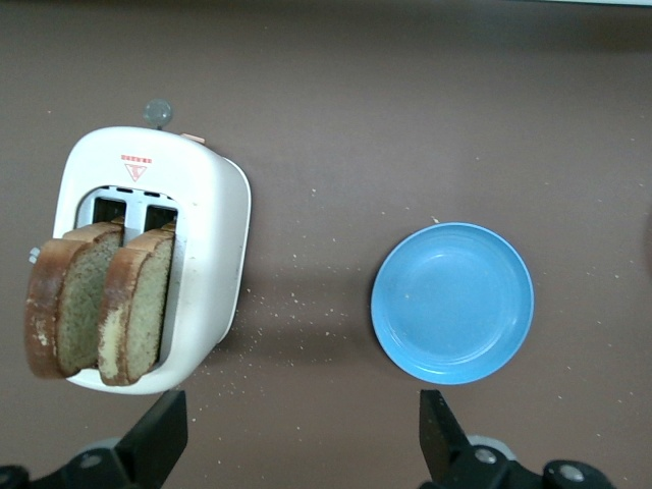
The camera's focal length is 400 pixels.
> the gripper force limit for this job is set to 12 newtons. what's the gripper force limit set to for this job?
the gripper force limit is 12 newtons.
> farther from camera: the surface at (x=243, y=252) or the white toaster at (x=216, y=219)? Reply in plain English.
The farther one is the surface at (x=243, y=252).
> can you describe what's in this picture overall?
a white toaster with two slices of bread sticking out of its slots sits on a brownish-grey surface scattered with crumbs. an empty blue plate is to the right of it. two black gripper fingers reach in from the bottom edge.
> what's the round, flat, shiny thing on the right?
a blue plate
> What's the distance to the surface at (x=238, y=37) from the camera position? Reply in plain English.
46.3 cm or so.
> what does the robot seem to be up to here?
it looks like it's handling bread at the toaster, maybe moving slices between it and the plate.
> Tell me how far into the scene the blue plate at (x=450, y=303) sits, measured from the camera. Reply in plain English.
The blue plate at (x=450, y=303) sits about 49.4 cm away.
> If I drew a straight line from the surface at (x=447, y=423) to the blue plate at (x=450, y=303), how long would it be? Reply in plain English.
39.0 cm
